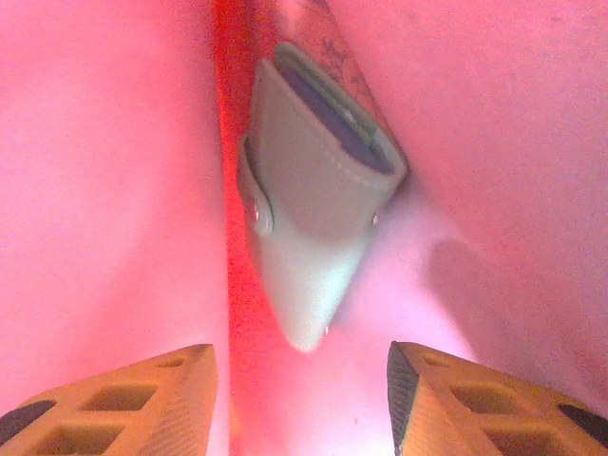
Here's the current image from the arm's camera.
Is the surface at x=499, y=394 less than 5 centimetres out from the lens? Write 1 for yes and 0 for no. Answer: 0
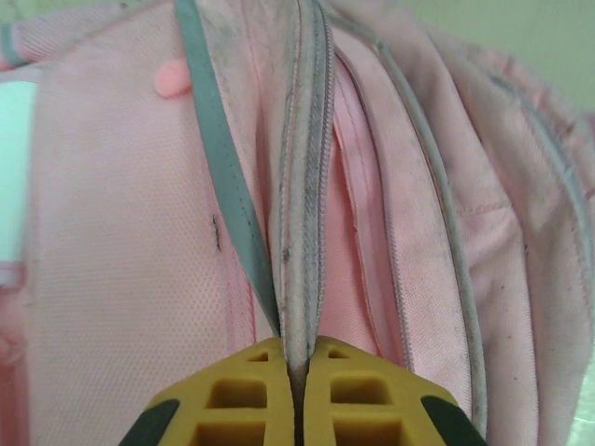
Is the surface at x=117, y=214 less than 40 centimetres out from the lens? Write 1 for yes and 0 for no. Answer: 1
